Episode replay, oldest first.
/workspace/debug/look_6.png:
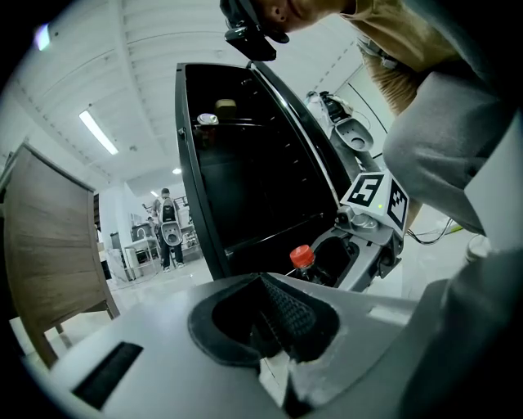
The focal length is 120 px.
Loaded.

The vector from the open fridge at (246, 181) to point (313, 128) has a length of 0.34 meters.
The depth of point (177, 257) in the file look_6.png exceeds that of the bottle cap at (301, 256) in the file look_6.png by 1.87 meters.
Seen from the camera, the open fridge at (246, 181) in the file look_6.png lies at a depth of 0.54 meters.
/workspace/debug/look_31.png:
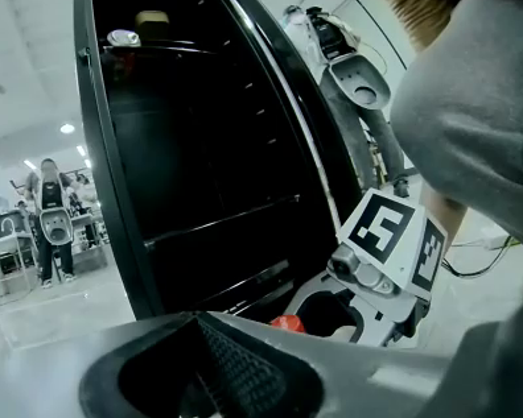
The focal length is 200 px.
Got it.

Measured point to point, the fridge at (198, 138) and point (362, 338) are 0.54 meters apart.
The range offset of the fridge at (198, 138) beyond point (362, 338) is 0.36 meters.
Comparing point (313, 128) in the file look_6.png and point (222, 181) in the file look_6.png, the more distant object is point (222, 181) in the file look_6.png.
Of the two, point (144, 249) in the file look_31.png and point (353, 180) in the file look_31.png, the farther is point (353, 180) in the file look_31.png.
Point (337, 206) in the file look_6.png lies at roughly 0.33 meters from the camera.
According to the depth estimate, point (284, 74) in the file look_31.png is 0.37 meters from the camera.
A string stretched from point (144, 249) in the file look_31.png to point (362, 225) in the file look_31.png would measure 0.23 meters.
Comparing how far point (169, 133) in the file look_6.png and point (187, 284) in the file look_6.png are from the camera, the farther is point (169, 133) in the file look_6.png.
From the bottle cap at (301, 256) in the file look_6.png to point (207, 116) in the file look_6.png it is 0.43 meters.
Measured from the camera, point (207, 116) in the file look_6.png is 0.30 meters away.
